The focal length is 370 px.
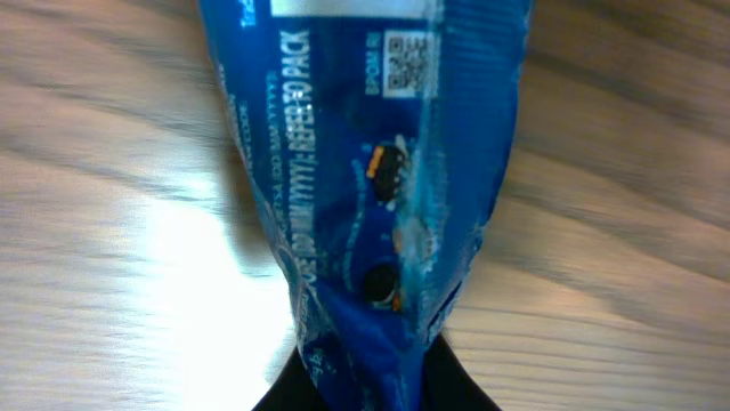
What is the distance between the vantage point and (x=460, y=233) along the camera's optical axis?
2.46 inches

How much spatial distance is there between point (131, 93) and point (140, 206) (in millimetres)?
24

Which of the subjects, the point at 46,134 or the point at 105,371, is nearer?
the point at 46,134

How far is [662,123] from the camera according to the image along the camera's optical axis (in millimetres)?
82

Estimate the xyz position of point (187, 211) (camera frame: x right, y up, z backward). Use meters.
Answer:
(-0.038, -0.002, -0.080)

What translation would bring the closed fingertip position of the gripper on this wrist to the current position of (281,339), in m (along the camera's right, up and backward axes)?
(-0.021, -0.001, -0.003)

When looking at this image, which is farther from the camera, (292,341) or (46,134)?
(292,341)

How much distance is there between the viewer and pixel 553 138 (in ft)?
0.267

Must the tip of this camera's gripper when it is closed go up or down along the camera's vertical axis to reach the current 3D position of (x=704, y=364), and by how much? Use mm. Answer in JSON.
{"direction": "down", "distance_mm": 18}

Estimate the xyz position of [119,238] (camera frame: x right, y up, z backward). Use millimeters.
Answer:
(-53, -7, -81)

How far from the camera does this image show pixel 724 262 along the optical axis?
0.102m

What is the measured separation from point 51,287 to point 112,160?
0.119 feet

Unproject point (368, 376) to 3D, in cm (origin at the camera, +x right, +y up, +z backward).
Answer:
(0.1, -2.6, -5.7)

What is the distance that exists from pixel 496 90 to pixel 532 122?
0.077 ft

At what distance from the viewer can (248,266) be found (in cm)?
8.7

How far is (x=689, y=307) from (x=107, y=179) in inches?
6.17

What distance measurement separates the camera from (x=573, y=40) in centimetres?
7.3

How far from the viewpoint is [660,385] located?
12.3 cm

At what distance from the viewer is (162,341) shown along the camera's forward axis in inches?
3.71

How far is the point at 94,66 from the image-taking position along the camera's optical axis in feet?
0.216

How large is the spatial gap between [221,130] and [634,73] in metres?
0.086

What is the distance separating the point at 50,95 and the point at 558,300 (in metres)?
0.126

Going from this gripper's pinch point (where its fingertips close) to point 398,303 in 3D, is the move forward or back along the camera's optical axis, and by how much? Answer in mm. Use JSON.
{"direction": "back", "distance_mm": 38}

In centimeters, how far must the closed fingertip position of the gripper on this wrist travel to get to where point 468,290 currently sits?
3.1
